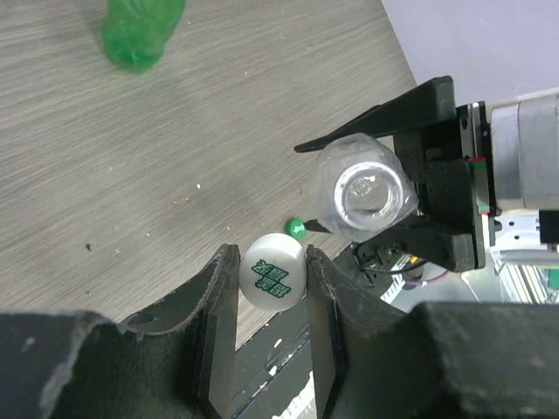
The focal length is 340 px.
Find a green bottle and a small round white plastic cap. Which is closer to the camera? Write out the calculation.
Green bottle: at (138, 25), depth ≈ 30.1 cm
Small round white plastic cap: at (272, 274), depth ≈ 13.0 cm
Compare the depths: 13.0 < 30.1
Closer: small round white plastic cap
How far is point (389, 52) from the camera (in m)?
0.649
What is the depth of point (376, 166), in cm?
15.5
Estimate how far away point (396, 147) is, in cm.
25.5
